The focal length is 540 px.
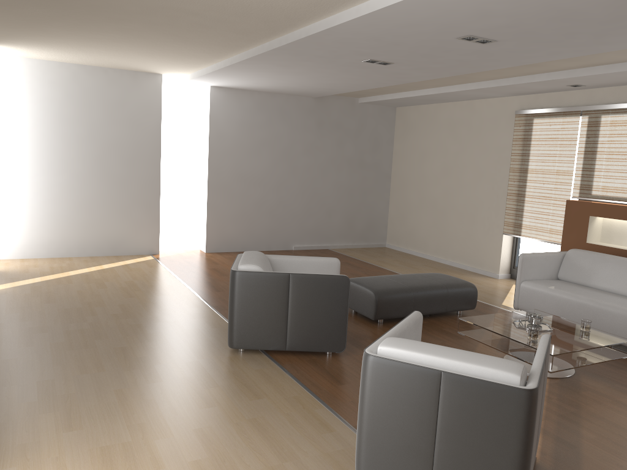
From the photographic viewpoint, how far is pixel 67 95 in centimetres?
717

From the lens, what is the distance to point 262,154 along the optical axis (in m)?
8.57

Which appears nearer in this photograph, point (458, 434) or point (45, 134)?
point (458, 434)

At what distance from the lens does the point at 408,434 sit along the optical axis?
239 centimetres

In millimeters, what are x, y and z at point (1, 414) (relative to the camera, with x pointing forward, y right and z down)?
(3050, -1753, 1010)

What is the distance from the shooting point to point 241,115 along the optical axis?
327 inches

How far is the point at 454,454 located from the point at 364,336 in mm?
2482

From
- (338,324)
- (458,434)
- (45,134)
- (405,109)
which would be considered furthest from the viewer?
(405,109)

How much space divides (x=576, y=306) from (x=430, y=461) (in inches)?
134

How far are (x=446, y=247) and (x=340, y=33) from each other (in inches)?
197

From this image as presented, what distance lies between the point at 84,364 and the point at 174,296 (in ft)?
6.38

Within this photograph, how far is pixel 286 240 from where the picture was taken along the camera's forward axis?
899 cm

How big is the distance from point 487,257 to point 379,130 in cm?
307

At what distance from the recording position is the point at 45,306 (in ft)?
16.9

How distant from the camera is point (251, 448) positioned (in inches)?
112

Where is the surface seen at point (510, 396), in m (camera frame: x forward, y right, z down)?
(2.18, 0.79, 0.65)

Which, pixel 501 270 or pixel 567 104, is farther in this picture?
pixel 501 270

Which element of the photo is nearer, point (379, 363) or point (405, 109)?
point (379, 363)

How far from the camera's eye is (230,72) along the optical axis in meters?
6.63

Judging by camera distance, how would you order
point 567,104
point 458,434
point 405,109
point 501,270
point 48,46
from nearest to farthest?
point 458,434 < point 48,46 < point 567,104 < point 501,270 < point 405,109

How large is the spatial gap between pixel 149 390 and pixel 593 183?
5.40 m

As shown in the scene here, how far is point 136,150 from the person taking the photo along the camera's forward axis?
767 cm

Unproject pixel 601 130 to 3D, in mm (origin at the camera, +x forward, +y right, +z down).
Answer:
(6215, 3297, -1202)
